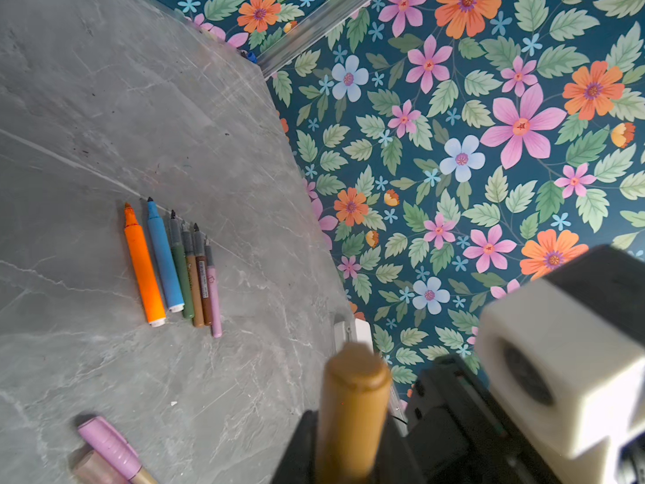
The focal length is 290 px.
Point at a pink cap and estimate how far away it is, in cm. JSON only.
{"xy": [100, 434], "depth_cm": 23.1}
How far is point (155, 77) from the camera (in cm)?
39.8
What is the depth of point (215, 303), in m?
0.360
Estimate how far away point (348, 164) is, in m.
0.712
